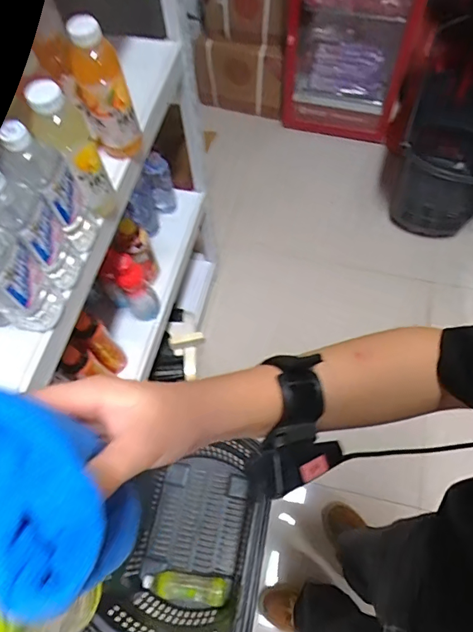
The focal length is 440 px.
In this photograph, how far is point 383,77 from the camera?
2048 millimetres

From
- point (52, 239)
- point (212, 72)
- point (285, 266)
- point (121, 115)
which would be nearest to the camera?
point (52, 239)

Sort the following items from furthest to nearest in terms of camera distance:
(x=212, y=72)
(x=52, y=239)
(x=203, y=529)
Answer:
(x=212, y=72) → (x=203, y=529) → (x=52, y=239)

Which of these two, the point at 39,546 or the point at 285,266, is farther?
the point at 285,266

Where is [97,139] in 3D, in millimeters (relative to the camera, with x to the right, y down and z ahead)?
(-231, -293, 736)

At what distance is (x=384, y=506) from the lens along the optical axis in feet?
4.329

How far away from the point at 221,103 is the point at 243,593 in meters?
2.062

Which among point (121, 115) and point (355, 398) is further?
point (121, 115)

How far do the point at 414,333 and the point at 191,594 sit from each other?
1.092 m

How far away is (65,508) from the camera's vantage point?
0.180 meters

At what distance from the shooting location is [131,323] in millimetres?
1090

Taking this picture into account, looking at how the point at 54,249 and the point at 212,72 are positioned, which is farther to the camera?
the point at 212,72

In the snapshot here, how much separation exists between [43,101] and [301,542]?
1254 millimetres

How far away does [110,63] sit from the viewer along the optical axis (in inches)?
24.26

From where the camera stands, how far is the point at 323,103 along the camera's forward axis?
218.3 centimetres

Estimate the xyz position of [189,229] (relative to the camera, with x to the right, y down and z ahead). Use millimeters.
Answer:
(-140, -260, 1323)

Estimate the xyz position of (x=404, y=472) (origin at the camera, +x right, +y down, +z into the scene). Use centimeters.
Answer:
(52.1, 48.5, 136.1)

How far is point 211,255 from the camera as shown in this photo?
1623 mm

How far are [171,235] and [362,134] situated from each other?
1512mm

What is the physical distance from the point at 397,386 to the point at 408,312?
1588 mm

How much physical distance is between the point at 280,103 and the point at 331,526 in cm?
184.4

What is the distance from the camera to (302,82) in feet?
6.654

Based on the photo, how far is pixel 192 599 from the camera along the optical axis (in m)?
1.137
